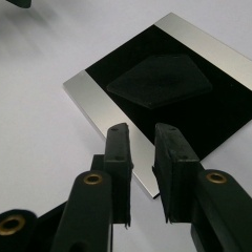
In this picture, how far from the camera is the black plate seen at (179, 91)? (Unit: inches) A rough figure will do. It's about 9 in away.
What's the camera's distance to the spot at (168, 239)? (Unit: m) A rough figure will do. Looks like 0.17 m.
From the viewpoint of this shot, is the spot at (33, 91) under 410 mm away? Yes.
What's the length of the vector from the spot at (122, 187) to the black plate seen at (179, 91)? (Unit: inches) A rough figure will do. 6 in or so.
